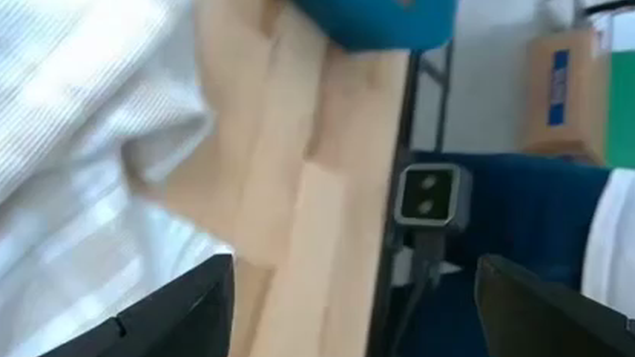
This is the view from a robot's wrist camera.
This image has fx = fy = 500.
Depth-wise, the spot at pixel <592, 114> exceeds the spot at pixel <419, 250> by 249.1 centimeters.
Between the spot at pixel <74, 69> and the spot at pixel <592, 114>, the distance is 317.0 centimeters.
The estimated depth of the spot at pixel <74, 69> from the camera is 18.2 centimeters.
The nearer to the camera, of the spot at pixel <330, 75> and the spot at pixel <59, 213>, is the spot at pixel <59, 213>.
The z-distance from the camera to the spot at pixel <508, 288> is 9.2 centimeters.
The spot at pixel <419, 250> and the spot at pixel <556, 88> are 293.2 centimeters apart.
